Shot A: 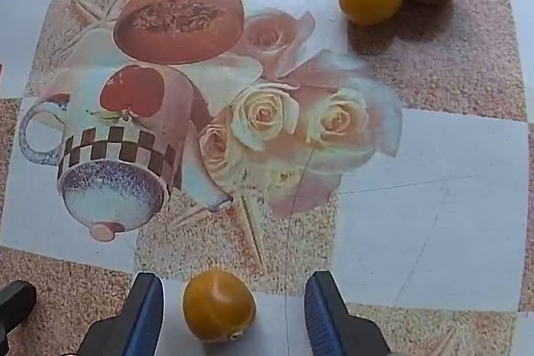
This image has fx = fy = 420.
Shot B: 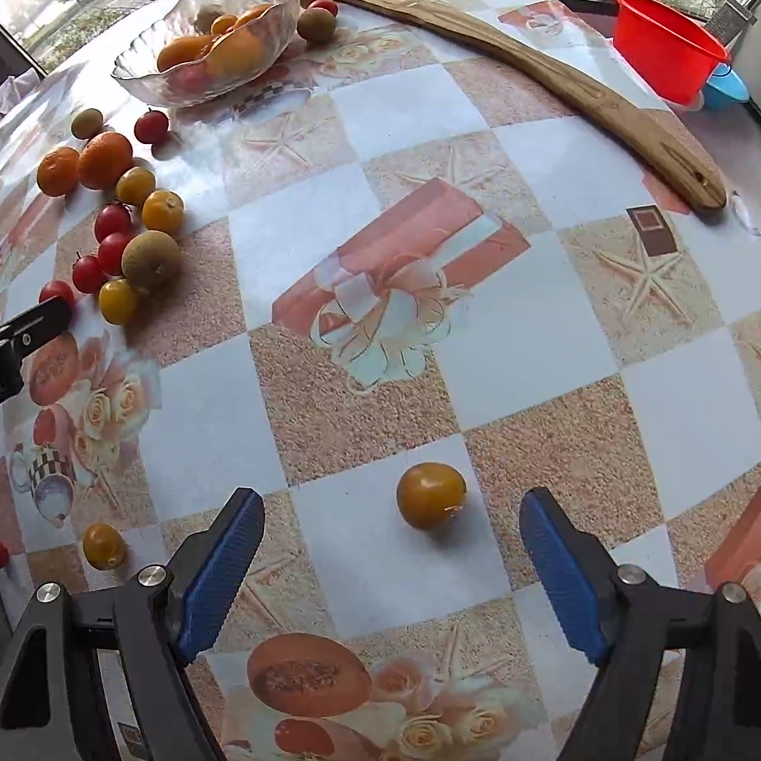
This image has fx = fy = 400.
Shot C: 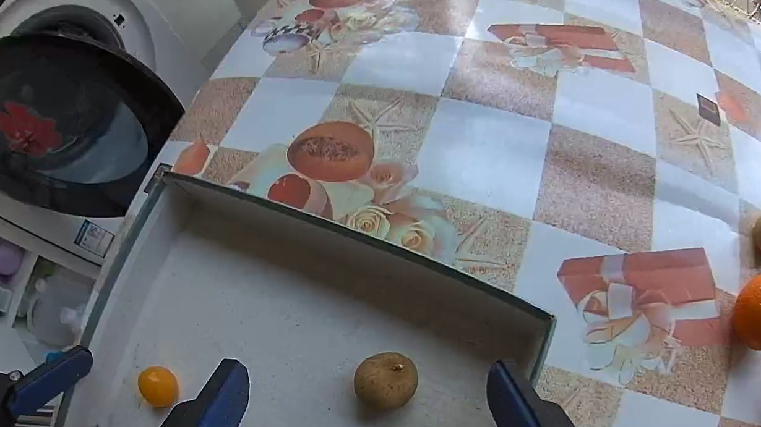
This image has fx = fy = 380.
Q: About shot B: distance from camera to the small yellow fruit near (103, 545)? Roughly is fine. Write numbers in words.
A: thirteen centimetres
